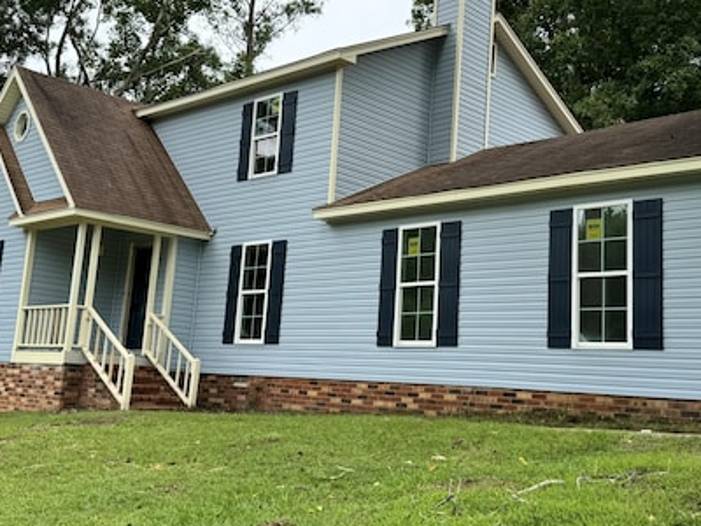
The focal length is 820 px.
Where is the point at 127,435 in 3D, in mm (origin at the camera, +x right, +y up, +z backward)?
(-2338, -1808, -8710)

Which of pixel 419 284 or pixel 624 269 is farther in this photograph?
pixel 419 284

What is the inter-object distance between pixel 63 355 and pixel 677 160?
9453 millimetres

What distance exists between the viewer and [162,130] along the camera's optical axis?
16141 millimetres

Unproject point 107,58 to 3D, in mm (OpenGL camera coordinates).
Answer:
(-7623, 6430, -25831)

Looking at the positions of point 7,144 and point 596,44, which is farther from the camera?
point 596,44

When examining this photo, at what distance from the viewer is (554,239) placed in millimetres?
9689

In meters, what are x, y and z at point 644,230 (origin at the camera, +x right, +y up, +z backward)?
(3.24, 0.36, -8.89)

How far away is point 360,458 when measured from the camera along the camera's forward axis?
6533mm

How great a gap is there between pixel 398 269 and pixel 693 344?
13.8 ft

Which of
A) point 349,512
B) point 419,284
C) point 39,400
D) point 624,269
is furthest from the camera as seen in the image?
point 39,400

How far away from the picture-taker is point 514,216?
1020 centimetres

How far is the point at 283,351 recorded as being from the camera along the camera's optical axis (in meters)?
12.8

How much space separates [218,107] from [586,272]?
26.3 feet

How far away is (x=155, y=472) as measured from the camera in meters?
6.40

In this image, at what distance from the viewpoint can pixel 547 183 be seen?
31.6ft

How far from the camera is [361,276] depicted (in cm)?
1187

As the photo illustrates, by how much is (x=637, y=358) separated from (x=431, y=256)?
3225 millimetres

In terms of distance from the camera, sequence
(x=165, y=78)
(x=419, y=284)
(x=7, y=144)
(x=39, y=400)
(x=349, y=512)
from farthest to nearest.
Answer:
1. (x=165, y=78)
2. (x=7, y=144)
3. (x=39, y=400)
4. (x=419, y=284)
5. (x=349, y=512)

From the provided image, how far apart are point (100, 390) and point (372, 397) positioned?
4.35m

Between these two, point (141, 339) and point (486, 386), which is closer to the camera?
point (486, 386)

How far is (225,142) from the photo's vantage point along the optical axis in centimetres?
1457

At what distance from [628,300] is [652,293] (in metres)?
0.31
